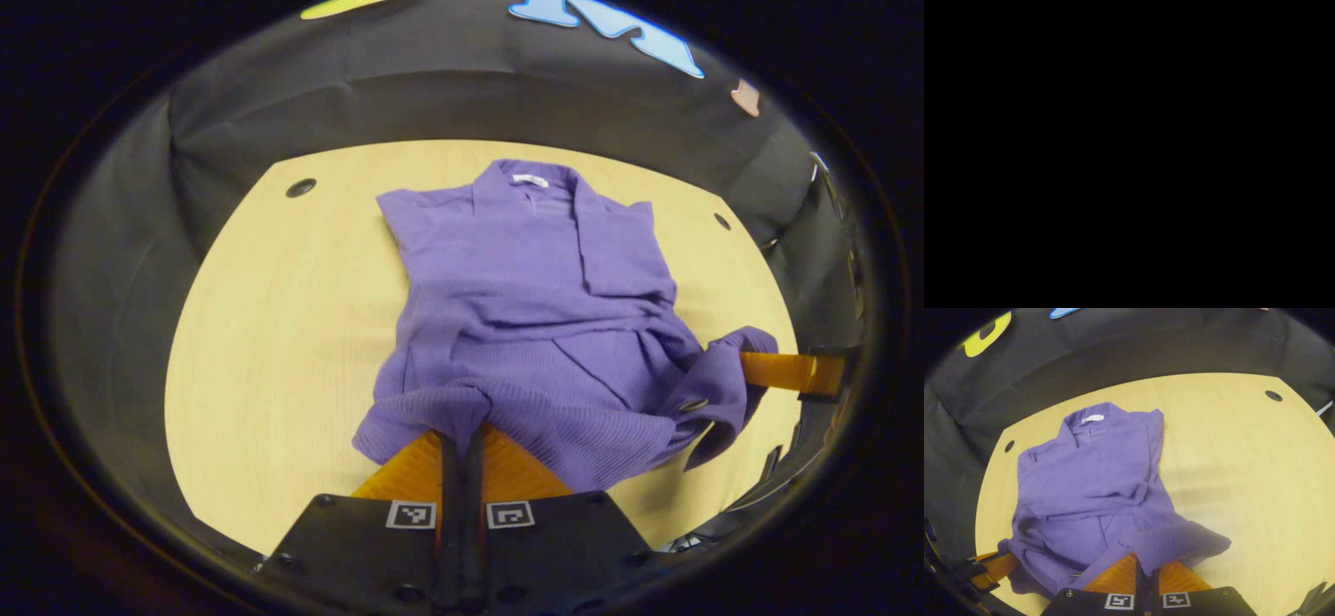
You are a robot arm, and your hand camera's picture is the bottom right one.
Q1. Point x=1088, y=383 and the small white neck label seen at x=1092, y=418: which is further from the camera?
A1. point x=1088, y=383

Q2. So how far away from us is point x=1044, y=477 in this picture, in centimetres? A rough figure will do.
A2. 30

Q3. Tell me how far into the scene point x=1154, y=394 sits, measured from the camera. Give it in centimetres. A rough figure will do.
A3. 40

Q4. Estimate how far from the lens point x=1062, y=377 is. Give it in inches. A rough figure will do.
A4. 17

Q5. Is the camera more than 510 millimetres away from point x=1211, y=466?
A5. nope

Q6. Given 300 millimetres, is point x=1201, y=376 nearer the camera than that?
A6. nope

